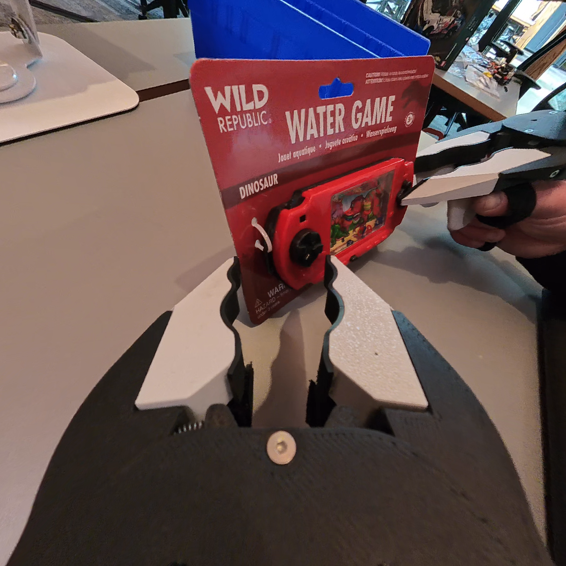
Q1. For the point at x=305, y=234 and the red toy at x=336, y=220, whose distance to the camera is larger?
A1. The red toy at x=336, y=220 sits farther back.

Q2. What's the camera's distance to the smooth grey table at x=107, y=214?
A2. Roughly 190mm from the viewpoint.

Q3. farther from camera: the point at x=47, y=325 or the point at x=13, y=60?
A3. The point at x=13, y=60 is the farther one.

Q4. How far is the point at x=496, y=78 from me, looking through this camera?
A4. It's 1337mm away.

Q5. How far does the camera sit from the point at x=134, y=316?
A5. Depth: 158mm.

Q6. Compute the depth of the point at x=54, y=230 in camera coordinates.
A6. 172mm, roughly.

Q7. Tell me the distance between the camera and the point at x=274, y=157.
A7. Looks like 124mm.

